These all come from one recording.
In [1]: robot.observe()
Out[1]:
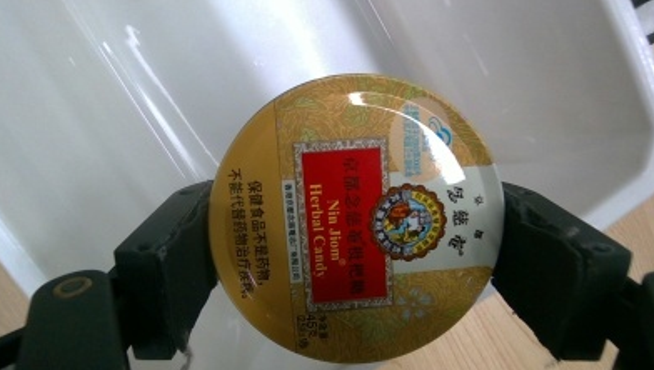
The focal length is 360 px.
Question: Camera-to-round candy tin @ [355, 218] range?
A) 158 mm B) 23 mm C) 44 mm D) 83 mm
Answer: D

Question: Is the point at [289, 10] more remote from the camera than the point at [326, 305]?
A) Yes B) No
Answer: A

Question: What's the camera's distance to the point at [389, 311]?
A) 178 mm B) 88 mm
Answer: B

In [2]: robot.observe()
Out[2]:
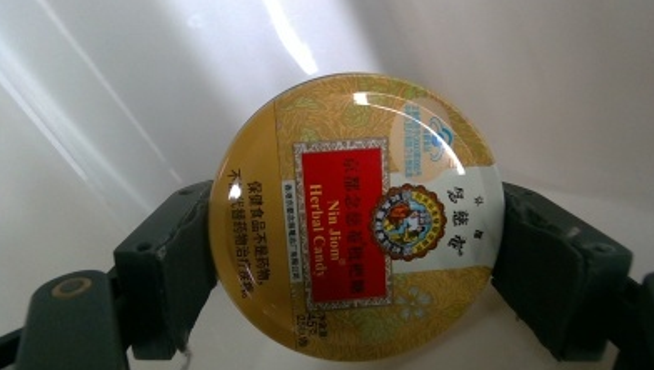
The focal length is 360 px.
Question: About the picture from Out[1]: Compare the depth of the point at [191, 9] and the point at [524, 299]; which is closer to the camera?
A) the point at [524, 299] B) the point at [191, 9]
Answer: A

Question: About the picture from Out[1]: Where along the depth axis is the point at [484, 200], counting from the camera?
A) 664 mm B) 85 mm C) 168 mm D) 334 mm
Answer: B

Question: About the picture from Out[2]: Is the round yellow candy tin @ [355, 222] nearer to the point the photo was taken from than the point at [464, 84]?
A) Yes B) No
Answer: A

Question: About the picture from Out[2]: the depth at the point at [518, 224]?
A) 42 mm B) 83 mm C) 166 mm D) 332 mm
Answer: B

